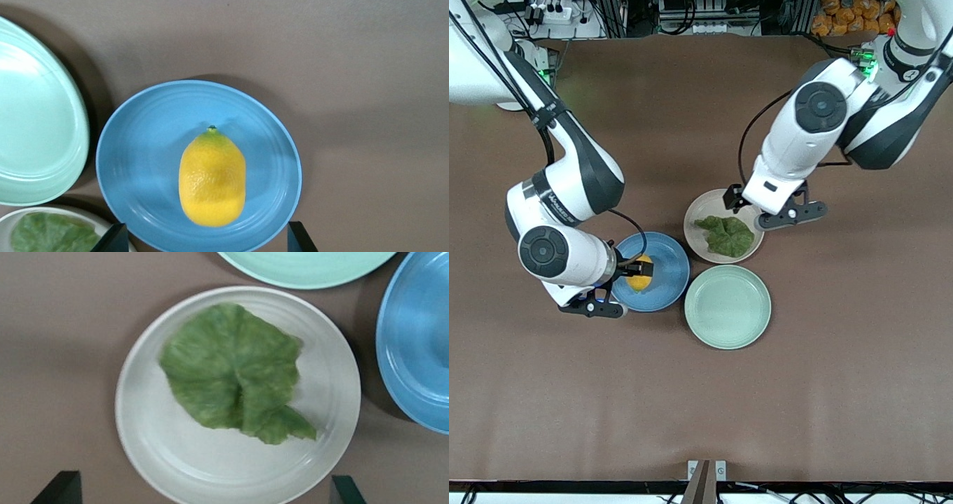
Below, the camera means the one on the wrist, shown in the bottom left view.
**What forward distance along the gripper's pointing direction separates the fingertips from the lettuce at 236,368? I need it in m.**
0.18 m

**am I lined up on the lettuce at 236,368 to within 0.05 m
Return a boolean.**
true

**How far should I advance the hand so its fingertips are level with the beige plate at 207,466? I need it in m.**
0.20 m

